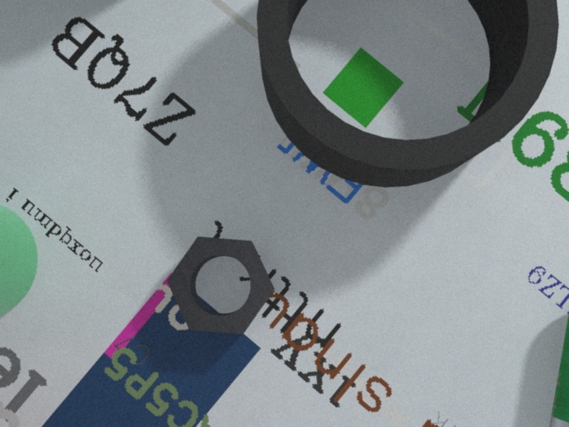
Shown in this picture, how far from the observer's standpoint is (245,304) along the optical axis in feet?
0.907

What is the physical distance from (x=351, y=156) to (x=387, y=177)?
0.026m

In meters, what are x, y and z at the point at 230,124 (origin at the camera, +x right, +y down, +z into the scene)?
(-0.020, -0.033, 0.299)

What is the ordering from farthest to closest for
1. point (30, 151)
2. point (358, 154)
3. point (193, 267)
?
point (30, 151), point (193, 267), point (358, 154)

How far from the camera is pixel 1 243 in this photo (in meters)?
0.259

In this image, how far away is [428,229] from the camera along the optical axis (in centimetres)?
29.6

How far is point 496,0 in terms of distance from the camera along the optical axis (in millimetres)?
280

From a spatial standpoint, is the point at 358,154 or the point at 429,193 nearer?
the point at 358,154

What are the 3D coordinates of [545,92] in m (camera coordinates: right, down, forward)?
(0.097, -0.045, 0.300)

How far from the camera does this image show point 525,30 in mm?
256

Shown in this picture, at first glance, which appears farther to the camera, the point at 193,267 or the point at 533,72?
the point at 193,267

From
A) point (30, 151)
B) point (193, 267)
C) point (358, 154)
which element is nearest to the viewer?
point (358, 154)

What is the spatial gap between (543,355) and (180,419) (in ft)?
0.437

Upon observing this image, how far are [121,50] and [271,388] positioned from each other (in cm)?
13.6

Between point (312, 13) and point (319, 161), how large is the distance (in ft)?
0.192

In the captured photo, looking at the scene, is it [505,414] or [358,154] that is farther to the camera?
[505,414]

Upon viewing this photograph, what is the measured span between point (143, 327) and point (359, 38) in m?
0.133

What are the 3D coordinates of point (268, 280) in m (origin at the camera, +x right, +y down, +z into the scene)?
(-0.005, 0.023, 0.277)

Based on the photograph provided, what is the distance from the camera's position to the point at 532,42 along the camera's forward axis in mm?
252

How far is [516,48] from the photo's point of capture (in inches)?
10.41

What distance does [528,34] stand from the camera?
25.3cm

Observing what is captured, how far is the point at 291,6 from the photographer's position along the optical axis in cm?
27.2

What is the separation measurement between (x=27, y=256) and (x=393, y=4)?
0.162 metres
